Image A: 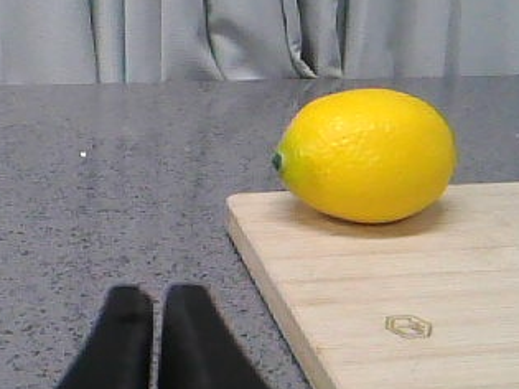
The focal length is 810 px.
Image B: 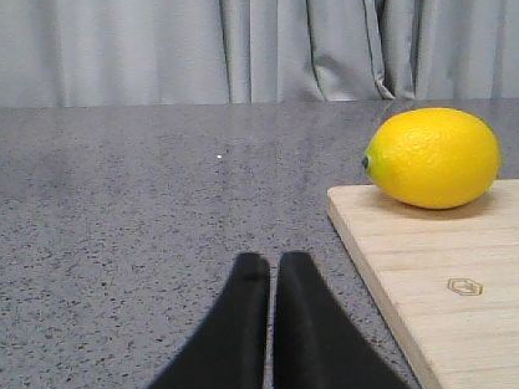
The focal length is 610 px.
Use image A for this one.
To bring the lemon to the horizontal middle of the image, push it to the left.
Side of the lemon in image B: right.
